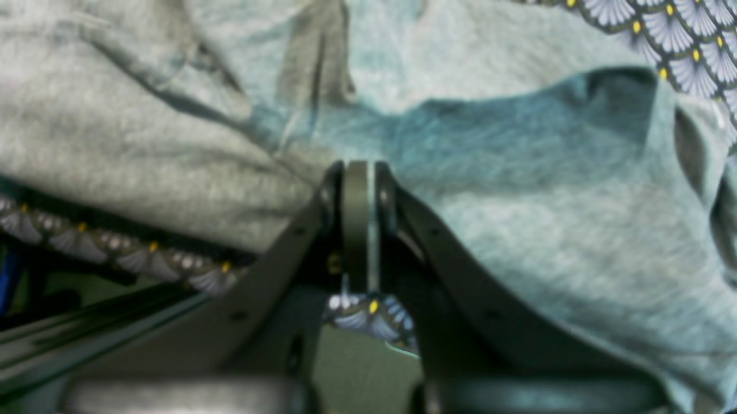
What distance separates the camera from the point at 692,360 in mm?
116

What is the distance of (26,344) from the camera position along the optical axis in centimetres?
22.8

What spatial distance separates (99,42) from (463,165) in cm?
17.6

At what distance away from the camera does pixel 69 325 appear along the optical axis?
26.1 cm

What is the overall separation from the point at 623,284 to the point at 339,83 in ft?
0.431

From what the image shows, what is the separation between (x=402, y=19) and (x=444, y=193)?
68 millimetres

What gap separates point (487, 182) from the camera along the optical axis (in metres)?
0.133

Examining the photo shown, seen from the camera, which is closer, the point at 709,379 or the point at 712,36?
the point at 709,379

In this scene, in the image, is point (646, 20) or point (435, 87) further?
point (646, 20)

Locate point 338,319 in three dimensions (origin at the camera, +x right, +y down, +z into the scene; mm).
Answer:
(-16, 57, 160)

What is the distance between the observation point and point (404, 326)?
0.160 m

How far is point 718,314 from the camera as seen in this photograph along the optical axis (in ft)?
0.368

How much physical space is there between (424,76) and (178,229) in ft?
0.415

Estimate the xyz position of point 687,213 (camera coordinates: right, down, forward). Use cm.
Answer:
(12.7, 0.2, 12.5)

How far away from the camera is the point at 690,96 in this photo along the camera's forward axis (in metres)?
0.150

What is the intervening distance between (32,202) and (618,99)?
0.283 m

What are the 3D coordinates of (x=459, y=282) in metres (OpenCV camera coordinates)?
(0.019, 0.016, 0.066)

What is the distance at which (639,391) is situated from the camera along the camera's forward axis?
0.041m

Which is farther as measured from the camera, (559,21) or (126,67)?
(126,67)

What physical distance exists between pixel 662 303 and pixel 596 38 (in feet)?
0.325

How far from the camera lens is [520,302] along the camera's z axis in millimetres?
61
